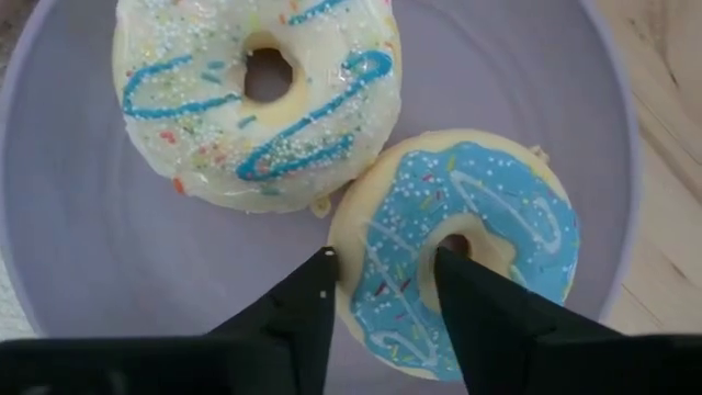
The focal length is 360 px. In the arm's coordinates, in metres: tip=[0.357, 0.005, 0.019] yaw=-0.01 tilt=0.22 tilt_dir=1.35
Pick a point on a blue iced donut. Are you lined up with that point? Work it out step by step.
Blue iced donut: pixel (456, 182)
Where the gripper would land: (386, 260)
Gap right in the image ≈ 0.018 m
Gap up in the image ≈ 0.024 m
Image right, in the arm's axes = (cos(yaw), sin(yaw)) = (cos(-0.01), sin(-0.01)) = (1.000, -0.010)
Image up, in the arm's axes = (-sin(yaw), cos(yaw)) = (0.010, 1.000)
Move = gap right × image right + gap up × image up = 0.018 × (1.000, -0.010) + 0.024 × (0.010, 1.000) = (0.018, 0.024) m
New position = tip + move = (0.357, 0.005) + (0.018, 0.024) = (0.375, 0.029) m
Length of the move = √(0.018² + 0.024²) = 0.030 m
Lined up (within 0.02 m)? 0.030 ≥ 0.02, so no
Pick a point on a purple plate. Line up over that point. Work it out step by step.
Purple plate: pixel (137, 261)
Where the gripper would land: (386, 260)
Gap right in the image ≈ -0.086 m
Gap up in the image ≈ -0.007 m
Image right, in the arm's axes = (cos(yaw), sin(yaw)) = (cos(-0.01), sin(-0.01)) = (1.000, -0.010)
Image up, in the arm's axes = (-sin(yaw), cos(yaw)) = (0.010, 1.000)
Move = gap right × image right + gap up × image up = -0.086 × (1.000, -0.010) + (-0.007) × (0.010, 1.000) = (-0.086, -0.006) m
New position = tip + move = (0.357, 0.005) + (-0.086, -0.006) = (0.271, -0.001) m
Length of the move = √((-0.086)² + (-0.006)²) = 0.086 m
Lined up already (within 0.02 m)? 0.086 ≥ 0.02, so no
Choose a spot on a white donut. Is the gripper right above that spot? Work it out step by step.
White donut: pixel (255, 155)
Where the gripper would land: (386, 260)
Gap right in the image ≈ -0.037 m
Gap up in the image ≈ 0.032 m
Image right, in the arm's axes = (cos(yaw), sin(yaw)) = (cos(-0.01), sin(-0.01)) = (1.000, -0.010)
Image up, in the arm's axes = (-sin(yaw), cos(yaw)) = (0.010, 1.000)
Move = gap right × image right + gap up × image up = -0.037 × (1.000, -0.010) + 0.032 × (0.010, 1.000) = (-0.037, 0.032) m
New position = tip + move = (0.357, 0.005) + (-0.037, 0.032) = (0.320, 0.037) m
Length of the move = √((-0.037)² + 0.032²) = 0.049 m
Lined up (within 0.02 m)? 0.049 ≥ 0.02, so no
